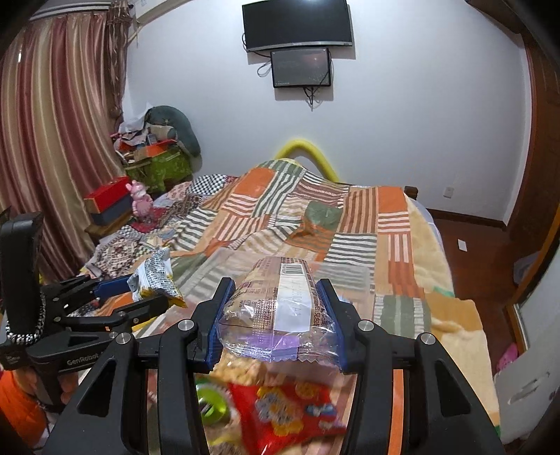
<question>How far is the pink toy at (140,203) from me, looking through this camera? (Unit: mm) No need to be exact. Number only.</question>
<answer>992</answer>
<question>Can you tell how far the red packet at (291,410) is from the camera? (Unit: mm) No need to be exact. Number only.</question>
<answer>156</answer>
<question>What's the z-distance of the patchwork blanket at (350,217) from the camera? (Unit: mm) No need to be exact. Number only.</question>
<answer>645</answer>
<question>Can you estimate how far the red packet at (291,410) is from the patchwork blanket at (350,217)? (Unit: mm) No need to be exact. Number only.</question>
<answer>580</answer>
